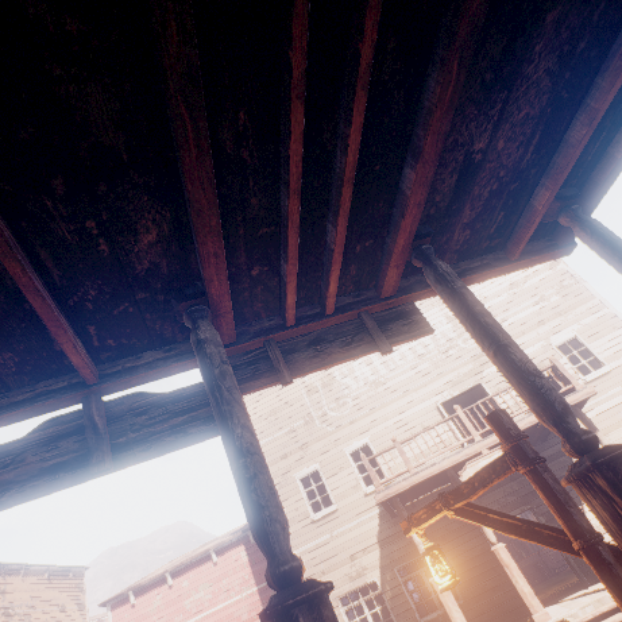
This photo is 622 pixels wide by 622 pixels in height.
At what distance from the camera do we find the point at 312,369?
367cm

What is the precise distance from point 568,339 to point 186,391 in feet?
50.1

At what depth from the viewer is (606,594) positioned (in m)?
9.08

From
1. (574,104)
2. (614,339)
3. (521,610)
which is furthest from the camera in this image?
(614,339)

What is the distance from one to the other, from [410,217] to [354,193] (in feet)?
1.68

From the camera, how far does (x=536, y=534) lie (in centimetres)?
355

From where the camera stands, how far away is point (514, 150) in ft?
12.0

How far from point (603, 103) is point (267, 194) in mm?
2596

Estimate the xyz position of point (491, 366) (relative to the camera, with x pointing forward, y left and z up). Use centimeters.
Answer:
(1537, -633, -199)

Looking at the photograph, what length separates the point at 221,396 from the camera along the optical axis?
2.71m

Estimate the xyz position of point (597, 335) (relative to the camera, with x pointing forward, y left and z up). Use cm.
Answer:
(1501, -965, -87)

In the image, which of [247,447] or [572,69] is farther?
[572,69]

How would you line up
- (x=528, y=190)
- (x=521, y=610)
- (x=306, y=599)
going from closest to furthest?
(x=306, y=599) < (x=528, y=190) < (x=521, y=610)

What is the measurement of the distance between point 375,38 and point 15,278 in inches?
93.1

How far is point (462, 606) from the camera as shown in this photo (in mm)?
11873

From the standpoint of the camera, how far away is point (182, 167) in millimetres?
2399

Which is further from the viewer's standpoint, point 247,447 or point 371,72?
point 371,72

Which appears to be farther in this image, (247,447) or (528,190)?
(528,190)

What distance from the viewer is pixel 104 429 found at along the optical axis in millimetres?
3192

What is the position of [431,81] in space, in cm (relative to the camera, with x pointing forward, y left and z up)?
(277, -72, 139)

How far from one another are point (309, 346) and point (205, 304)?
1021 mm

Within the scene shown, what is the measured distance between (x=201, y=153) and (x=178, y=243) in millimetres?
773

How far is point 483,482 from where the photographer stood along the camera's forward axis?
3.80 m
